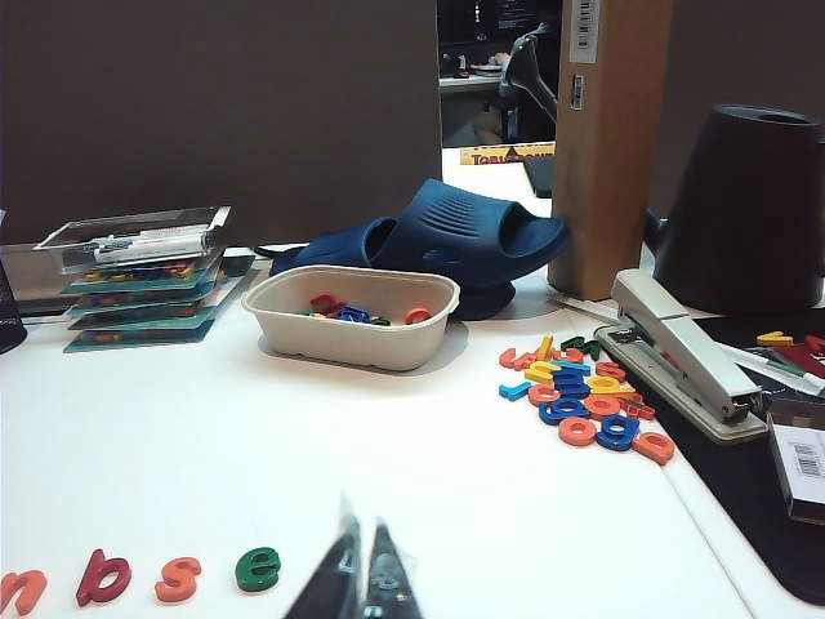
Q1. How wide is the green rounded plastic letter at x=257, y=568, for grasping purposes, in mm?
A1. 22 mm or so.

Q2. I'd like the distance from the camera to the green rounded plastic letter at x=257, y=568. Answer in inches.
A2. About 12.0 in from the camera.

